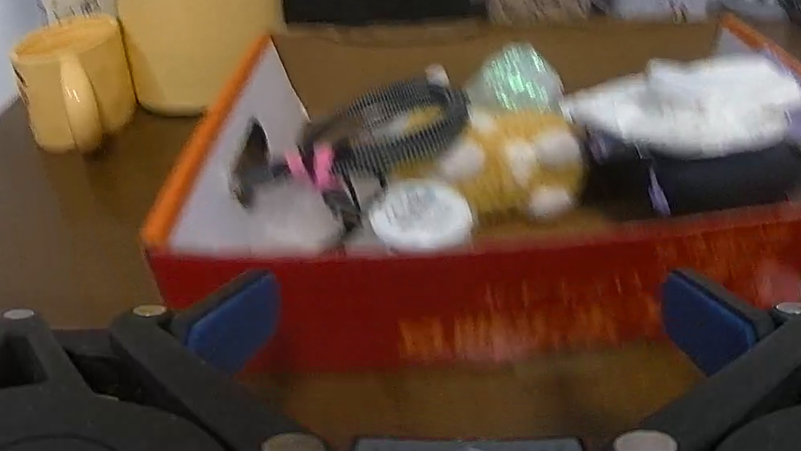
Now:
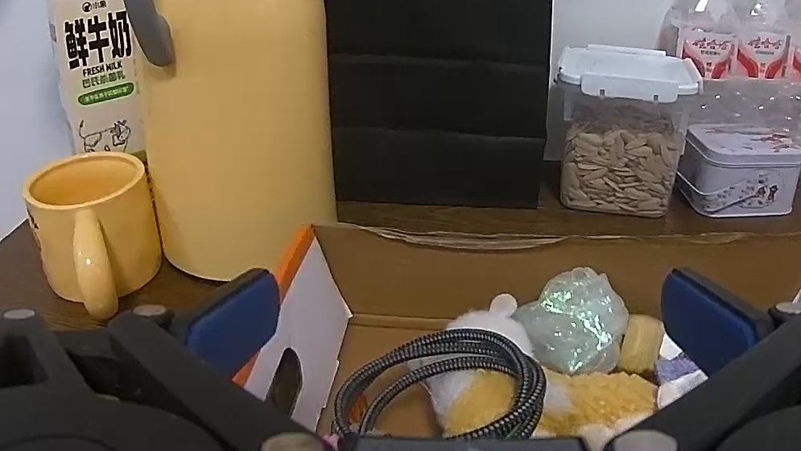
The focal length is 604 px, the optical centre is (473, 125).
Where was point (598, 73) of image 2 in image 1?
out of view
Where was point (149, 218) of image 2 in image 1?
[123, 67]
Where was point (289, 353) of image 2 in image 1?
[254, 126]
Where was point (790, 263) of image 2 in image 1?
[690, 47]
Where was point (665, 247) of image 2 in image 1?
[573, 30]
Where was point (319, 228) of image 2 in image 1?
[276, 36]
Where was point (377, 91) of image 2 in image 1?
out of view
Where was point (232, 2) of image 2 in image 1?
out of view
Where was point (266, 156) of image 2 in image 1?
out of view
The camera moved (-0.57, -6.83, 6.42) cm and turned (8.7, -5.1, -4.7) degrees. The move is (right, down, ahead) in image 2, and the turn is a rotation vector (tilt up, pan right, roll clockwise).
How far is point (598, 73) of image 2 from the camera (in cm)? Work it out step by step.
Match in image 1: out of view, so can't triangulate
Estimated depth: about 47.4 cm
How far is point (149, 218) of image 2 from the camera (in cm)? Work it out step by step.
Match in image 1: (123, 67)
Lens distortion: too large to triangulate
Estimated depth: about 37.9 cm
